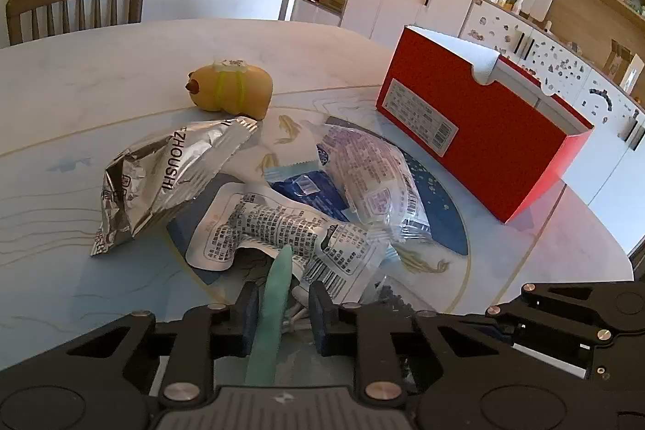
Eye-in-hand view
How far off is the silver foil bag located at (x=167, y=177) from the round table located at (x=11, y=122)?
21 cm
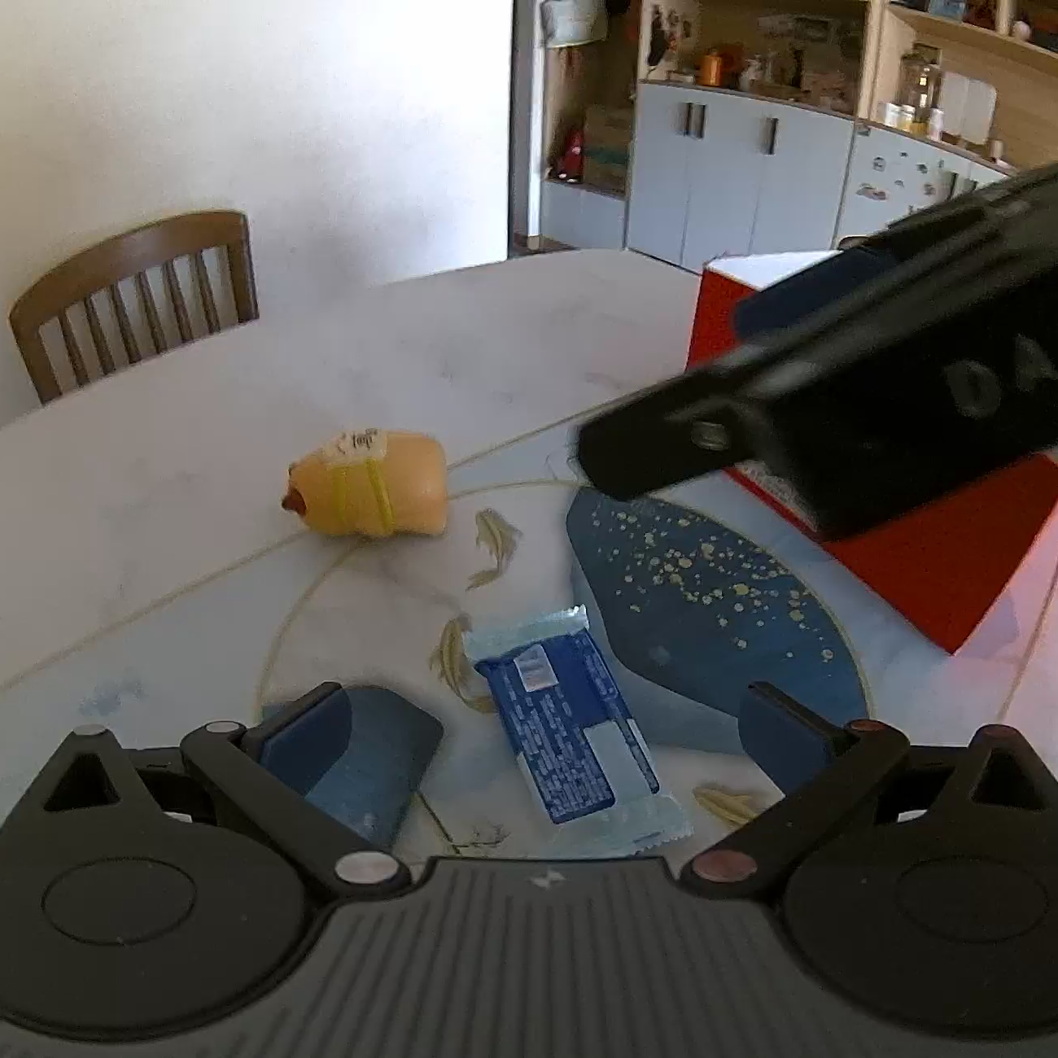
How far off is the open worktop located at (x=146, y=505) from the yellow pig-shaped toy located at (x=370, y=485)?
16 cm
